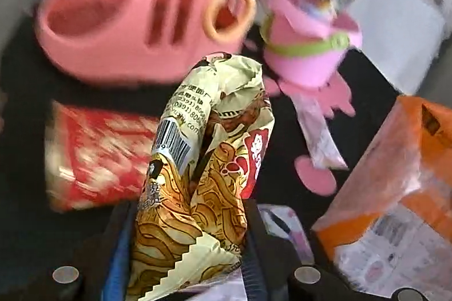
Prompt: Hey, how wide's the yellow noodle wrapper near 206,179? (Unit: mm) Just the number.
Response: 36

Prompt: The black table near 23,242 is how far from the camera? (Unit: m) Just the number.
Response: 0.193

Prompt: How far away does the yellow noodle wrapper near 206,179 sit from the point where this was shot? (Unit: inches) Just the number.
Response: 4.8

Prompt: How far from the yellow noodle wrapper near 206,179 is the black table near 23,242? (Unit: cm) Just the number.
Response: 14.1

